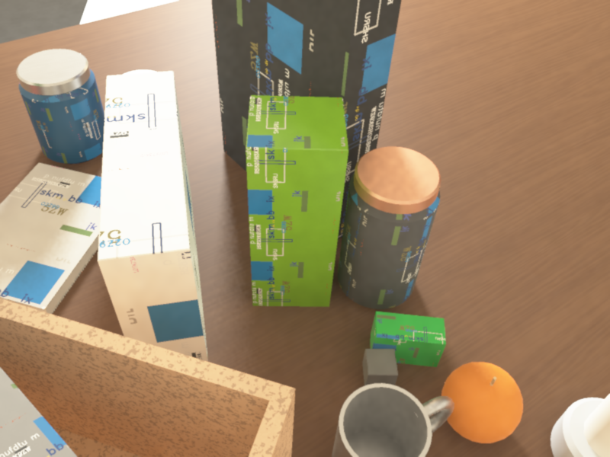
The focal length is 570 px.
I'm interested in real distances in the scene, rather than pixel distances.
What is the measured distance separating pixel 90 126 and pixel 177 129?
0.747ft

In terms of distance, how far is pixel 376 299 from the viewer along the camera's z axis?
548 millimetres

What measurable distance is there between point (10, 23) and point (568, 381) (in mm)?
2413

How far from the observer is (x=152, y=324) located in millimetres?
454

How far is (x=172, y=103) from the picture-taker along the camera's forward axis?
513 millimetres

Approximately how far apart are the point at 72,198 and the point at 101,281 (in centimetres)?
11.5

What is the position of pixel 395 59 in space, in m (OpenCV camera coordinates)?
(0.140, -0.261, 0.885)

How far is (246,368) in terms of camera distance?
0.516 metres

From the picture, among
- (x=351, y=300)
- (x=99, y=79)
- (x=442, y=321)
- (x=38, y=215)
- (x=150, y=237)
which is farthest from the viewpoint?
(x=99, y=79)

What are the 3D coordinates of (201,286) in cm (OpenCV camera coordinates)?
(-10.4, 5.8, 57.7)

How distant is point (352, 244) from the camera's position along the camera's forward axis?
0.515 meters

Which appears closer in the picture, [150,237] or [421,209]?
[150,237]

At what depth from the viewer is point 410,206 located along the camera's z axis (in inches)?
18.13

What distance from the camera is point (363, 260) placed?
0.516 meters

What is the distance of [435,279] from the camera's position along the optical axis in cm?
59.5

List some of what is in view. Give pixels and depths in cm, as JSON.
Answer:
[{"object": "book", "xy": [47, 235], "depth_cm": 59.4}, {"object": "jar", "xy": [387, 225], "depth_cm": 47.3}, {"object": "box", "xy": [149, 216], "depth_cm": 41.8}]

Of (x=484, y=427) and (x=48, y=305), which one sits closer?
(x=484, y=427)

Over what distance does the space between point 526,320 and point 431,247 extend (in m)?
0.122
